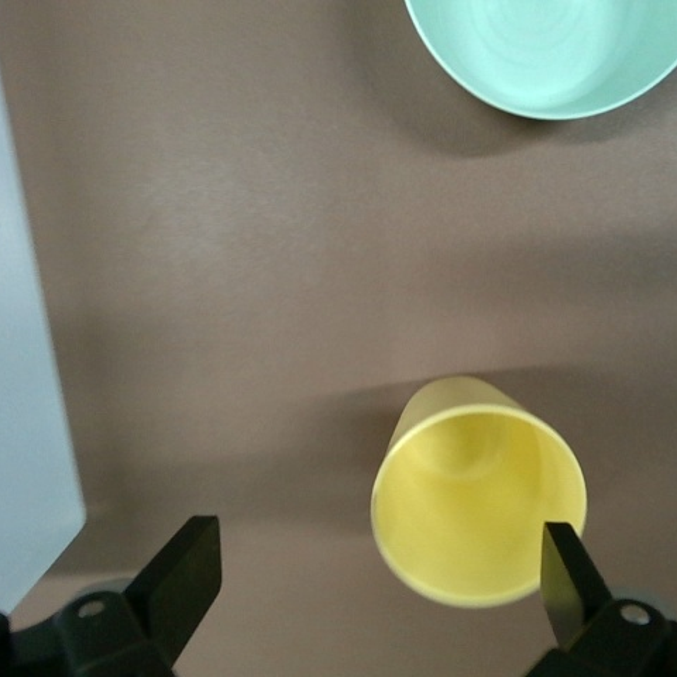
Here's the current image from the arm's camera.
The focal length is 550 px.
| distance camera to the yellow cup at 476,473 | 27.3 cm |
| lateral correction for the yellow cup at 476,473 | Right |
